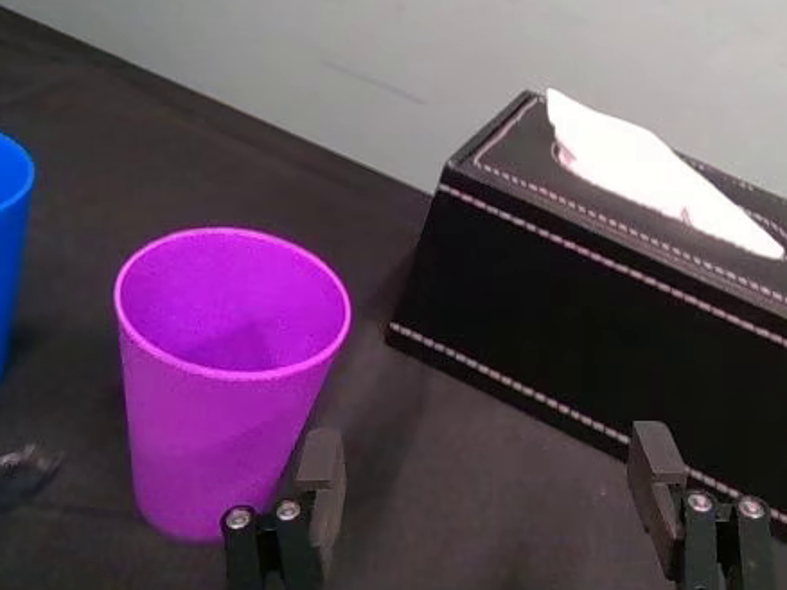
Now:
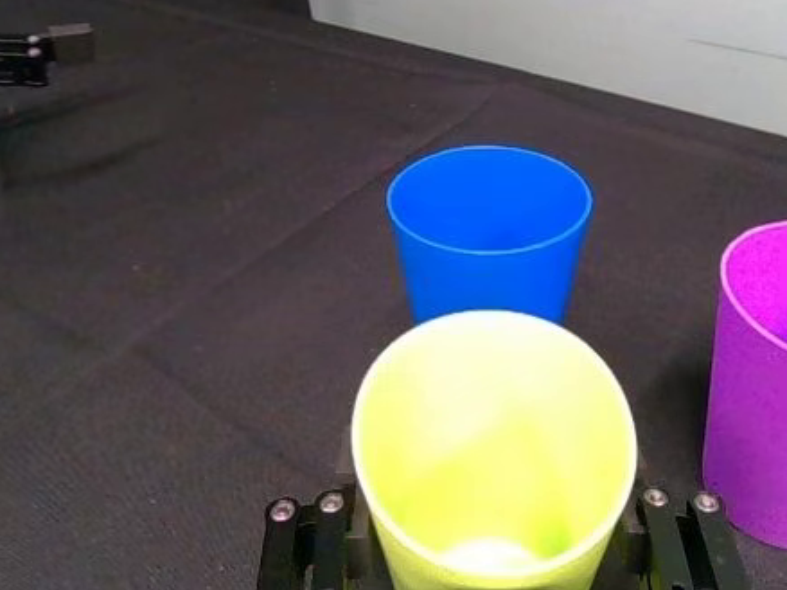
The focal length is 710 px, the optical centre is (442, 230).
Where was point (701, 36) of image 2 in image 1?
[333, 60]
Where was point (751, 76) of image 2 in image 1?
[373, 105]
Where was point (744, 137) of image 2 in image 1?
[314, 156]
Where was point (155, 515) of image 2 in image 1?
out of view
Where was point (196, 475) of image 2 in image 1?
out of view
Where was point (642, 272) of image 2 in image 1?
hidden
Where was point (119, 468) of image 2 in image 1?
out of view
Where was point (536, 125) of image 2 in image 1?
[107, 113]
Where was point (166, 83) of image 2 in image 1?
out of view
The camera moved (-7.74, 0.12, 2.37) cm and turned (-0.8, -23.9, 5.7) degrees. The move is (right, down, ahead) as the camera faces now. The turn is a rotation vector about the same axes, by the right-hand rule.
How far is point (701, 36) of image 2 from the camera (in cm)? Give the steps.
Match in image 1: (333, 60)
Lens distortion: small
Without the rotation = (333, 60) rotated by (0.8, 23.9, -5.7) degrees = (616, 43)
Parallax in x = 616 - 701 = -85 px
Pixels from centre = 616 - 442 = 174 px
Depth = (focal length * move right - pixels from centre * move ahead) / parallax = (710 * (-7.74) - 174 * 2.37) / (-85) = (-5495.4 - 412.38) / (-85) = -5907.78 / (-85) = 69.5 cm
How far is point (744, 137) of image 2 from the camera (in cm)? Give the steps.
Match in image 1: (314, 156)
Lens distortion: small
Without the rotation = (314, 156) rotated by (0.8, 23.9, -5.7) degrees = (607, 143)
Parallax in x = 607 - 744 = -137 px
Pixels from centre = 607 - 442 = 165 px
Depth = (focal length * move right - pixels from centre * move ahead) / parallax = (710 * (-7.74) - 165 * 2.37) / (-137) = (-5495.4 - 391.05) / (-137) = -5886.45 / (-137) = 43.0 cm
